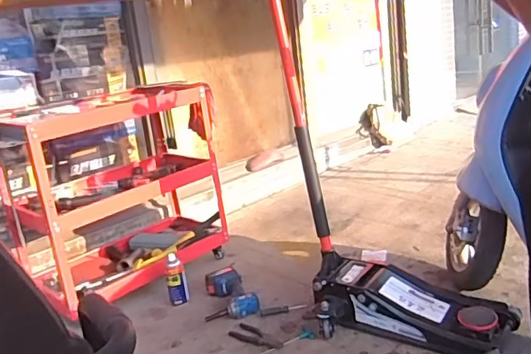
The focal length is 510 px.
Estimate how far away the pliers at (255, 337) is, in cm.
163.0
